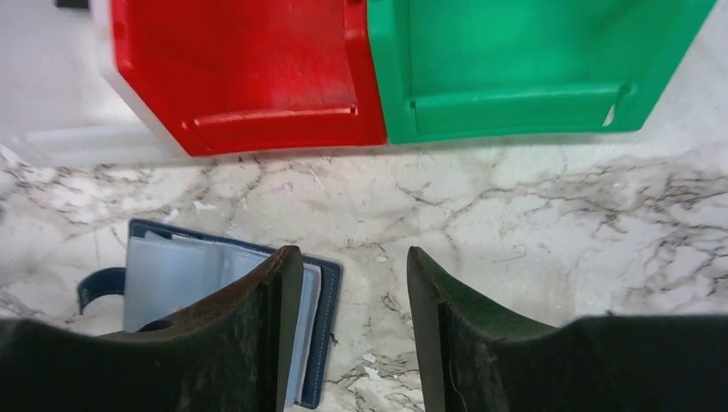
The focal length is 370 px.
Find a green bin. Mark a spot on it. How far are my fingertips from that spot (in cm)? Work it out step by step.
Where the fingertips would meet: at (352, 255), depth ≈ 14.9 cm
Green bin: at (494, 66), depth ≈ 20.8 cm
Forward = object depth - fingertip depth = 20.8 - 14.9 = 5.9 cm
Right of the fingertips ≈ 7.7 cm
Down from the fingertips ≈ -9.8 cm
Total distance = sqrt(forward^2 + right^2 + down^2) = sqrt(5.9^2 + 7.7^2 + (-9.8)^2) = 13.8 cm
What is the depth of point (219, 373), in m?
0.07
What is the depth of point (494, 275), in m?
0.22
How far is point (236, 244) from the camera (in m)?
0.25
